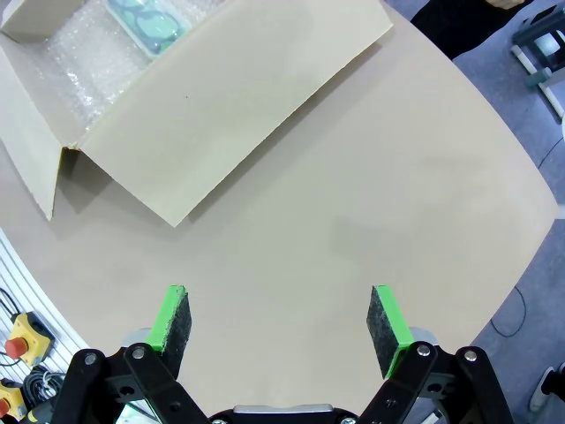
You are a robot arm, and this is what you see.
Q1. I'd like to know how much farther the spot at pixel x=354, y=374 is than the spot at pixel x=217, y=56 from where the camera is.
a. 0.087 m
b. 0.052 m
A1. a. 0.087 m

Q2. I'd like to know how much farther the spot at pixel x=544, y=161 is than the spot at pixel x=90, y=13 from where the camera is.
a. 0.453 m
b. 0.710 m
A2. b. 0.710 m

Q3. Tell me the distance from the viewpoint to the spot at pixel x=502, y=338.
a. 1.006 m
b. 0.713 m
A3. a. 1.006 m

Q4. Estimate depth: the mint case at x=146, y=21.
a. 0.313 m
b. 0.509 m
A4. a. 0.313 m

